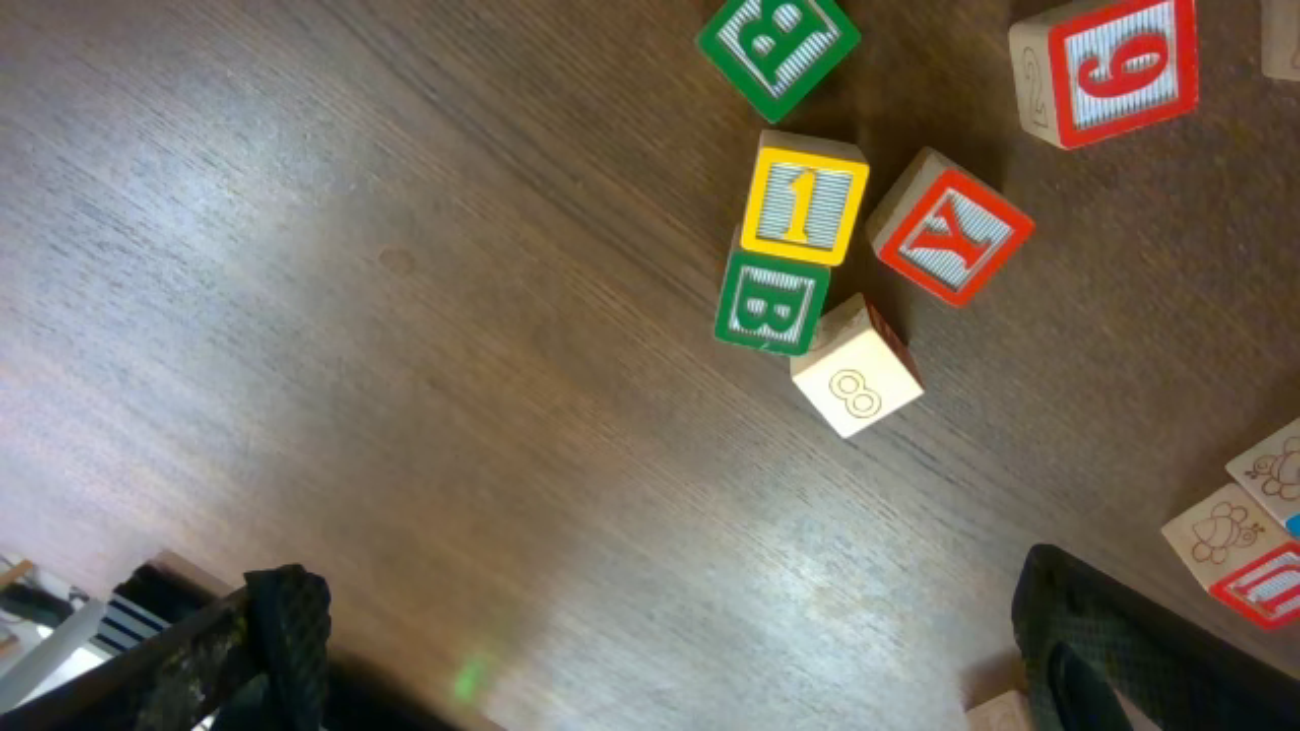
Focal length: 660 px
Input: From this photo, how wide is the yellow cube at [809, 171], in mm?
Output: Probably around 30 millimeters.
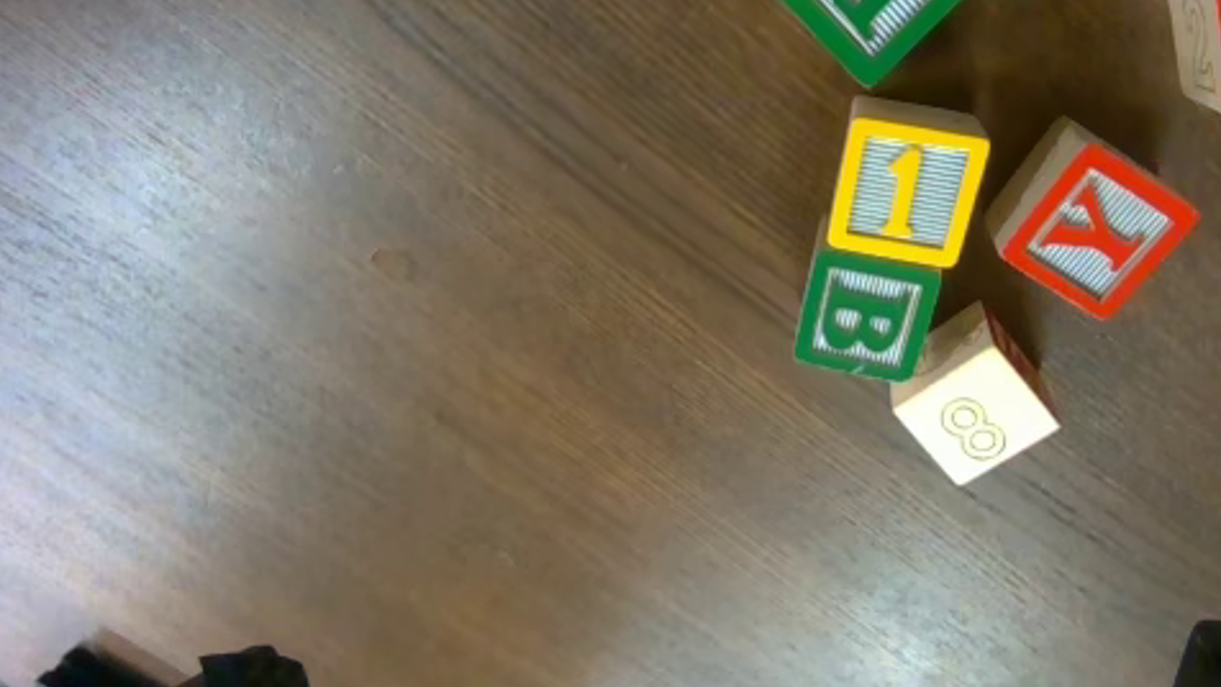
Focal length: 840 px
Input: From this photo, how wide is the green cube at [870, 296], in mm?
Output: Probably around 30 millimeters.
